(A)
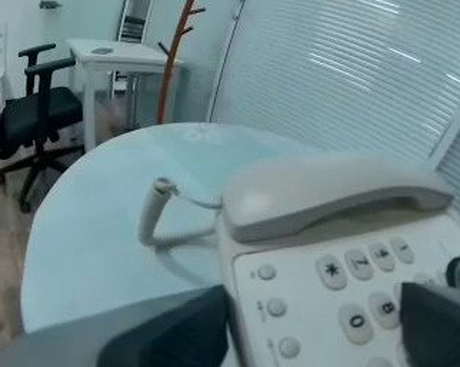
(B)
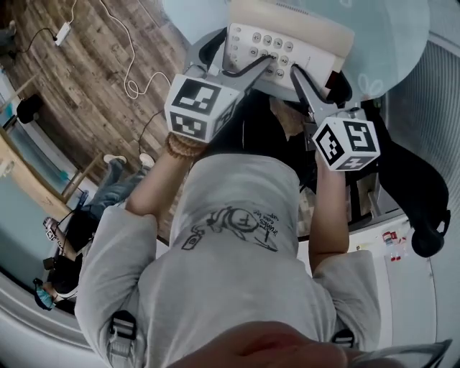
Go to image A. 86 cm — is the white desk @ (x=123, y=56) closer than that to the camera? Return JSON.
{"answer": false}
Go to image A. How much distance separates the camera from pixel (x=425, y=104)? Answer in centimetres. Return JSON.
{"answer_cm": 50.3}
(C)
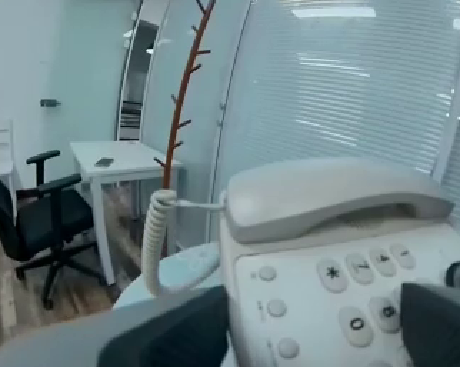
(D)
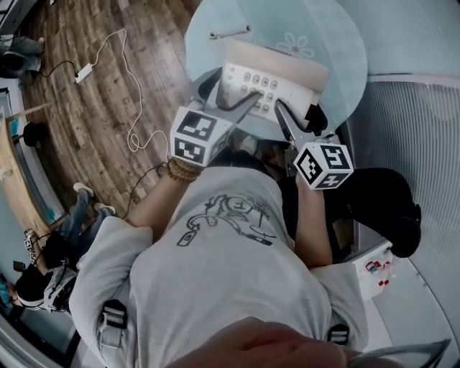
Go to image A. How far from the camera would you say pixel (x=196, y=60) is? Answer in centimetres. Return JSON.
{"answer_cm": 126.3}
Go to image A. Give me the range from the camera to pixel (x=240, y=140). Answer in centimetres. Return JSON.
{"answer_cm": 61.0}
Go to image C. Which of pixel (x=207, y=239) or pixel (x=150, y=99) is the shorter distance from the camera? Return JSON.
{"answer": "pixel (x=207, y=239)"}
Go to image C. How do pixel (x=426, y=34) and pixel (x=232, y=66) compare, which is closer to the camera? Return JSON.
{"answer": "pixel (x=426, y=34)"}
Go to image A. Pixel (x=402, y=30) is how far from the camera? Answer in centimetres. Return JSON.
{"answer_cm": 49.0}
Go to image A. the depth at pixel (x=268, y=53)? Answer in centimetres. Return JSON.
{"answer_cm": 90.9}
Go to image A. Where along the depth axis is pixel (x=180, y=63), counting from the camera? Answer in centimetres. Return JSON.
{"answer_cm": 130.9}
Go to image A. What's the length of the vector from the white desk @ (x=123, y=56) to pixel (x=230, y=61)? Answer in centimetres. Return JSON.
{"answer_cm": 57.9}
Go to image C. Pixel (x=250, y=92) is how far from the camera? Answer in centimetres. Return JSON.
{"answer_cm": 109.6}
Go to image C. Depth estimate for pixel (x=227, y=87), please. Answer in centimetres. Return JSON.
{"answer_cm": 120.5}
